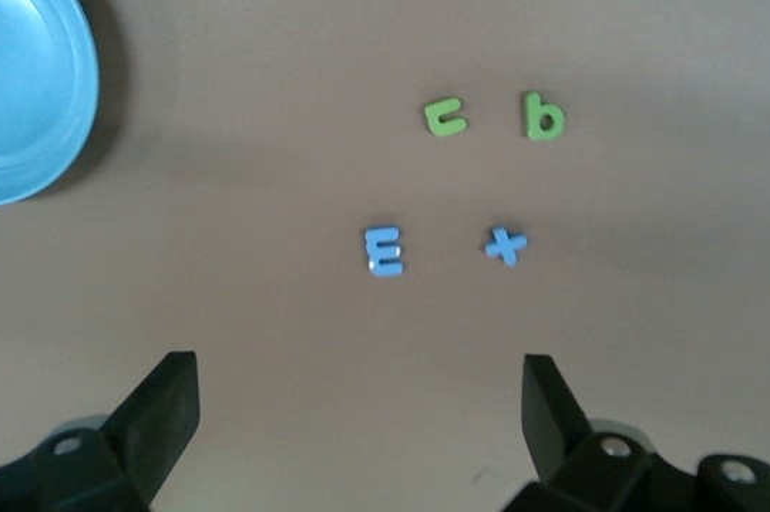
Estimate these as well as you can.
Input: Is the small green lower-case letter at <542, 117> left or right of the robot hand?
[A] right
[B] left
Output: [A] right
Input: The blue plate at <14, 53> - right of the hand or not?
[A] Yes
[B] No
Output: [B] No
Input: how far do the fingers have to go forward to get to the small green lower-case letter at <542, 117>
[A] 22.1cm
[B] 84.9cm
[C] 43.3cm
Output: [A] 22.1cm
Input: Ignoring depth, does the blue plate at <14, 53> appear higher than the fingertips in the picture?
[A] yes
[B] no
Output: [A] yes
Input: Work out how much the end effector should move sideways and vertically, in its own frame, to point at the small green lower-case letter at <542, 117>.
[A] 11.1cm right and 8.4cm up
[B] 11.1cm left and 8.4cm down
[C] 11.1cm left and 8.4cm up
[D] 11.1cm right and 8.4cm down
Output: [A] 11.1cm right and 8.4cm up
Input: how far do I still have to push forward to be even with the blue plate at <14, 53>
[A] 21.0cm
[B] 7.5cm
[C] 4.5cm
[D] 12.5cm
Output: [A] 21.0cm
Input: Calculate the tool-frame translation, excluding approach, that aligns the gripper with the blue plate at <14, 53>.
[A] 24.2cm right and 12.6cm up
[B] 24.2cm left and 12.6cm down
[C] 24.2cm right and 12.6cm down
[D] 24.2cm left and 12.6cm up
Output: [D] 24.2cm left and 12.6cm up
